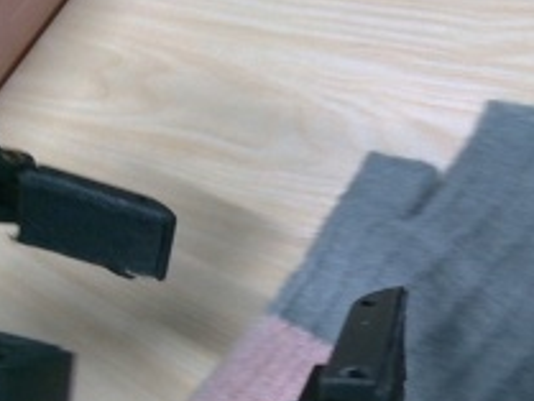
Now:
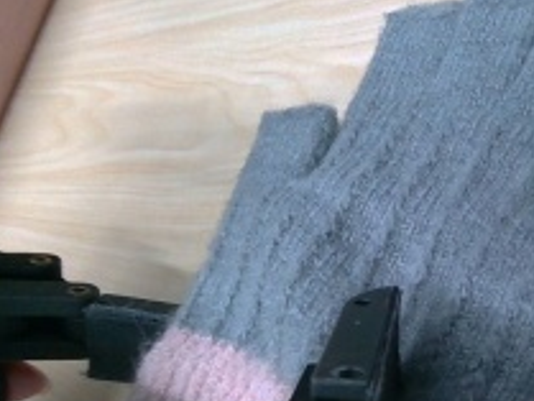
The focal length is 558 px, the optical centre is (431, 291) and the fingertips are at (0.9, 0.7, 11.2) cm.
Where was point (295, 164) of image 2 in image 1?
[399, 207]
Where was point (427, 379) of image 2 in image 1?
out of view
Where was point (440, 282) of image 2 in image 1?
[515, 339]
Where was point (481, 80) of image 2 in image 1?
out of view
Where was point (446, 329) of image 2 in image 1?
[514, 376]
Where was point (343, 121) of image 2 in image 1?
[442, 183]
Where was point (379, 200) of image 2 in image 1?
[473, 261]
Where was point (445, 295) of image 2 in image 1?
[517, 350]
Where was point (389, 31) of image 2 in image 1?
[490, 119]
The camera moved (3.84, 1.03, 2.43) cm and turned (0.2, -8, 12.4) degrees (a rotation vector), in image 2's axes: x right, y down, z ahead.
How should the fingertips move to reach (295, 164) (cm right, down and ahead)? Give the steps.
Same point in image 1: (399, 207)
Lens distortion: small
Without the rotation = (399, 207) rotated by (-0.2, 8, -12.4) degrees = (459, 209)
Disparity in x = 459 - 295 = 164 px
Pixels from centre = 459 - 431 = 28 px
Depth = (focal length × move right - pixels from centre × move ahead) / disparity = (558 × 3.84 - 28 × 2.43) / 164 = (2142.72 - 68.04) / 164 = 2074.68 / 164 = 12.7 cm
Right of the camera = (x - centre x) × depth / focal length = (295 - 431) × 12.7 / 558 = -3.1 cm
Down from the camera = (y - centre y) × depth / focal length = (164 - 291) × 12.7 / 558 = -2.9 cm
Offset = (right, down, depth) - fingertips = (-3.1, -2.9, 12.7) - (0.9, 0.7, 11.2) = (-4.0, -3.6, 1.5) cm
Is that point where the fingertips would close? no
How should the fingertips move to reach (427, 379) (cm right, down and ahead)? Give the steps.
Same point in image 1: out of view, so can't triangulate
Estimated depth ≈ 9.5 cm
Right of the camera = (x - centre x) × depth / focal length = (427 - 431) × 9.5 / 558 = -0.1 cm
Down from the camera = (y - centre y) × depth / focal length = (379 - 291) × 9.5 / 558 = 1.5 cm
Offset = (right, down, depth) - fingertips = (-0.1, 1.5, 9.5) - (0.9, 0.7, 11.2) = (-1.0, 0.8, -1.7) cm
Is that point where the fingertips would close? yes
